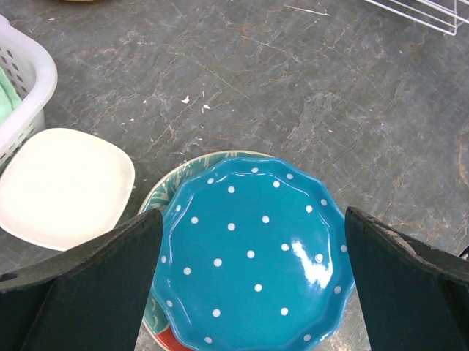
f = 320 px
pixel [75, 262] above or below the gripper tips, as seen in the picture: below
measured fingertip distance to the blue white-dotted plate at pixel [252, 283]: 17.5 cm
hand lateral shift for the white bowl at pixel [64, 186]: left 17.4 cm
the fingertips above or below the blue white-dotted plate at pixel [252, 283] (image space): above
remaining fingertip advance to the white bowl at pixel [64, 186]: 9.8 cm
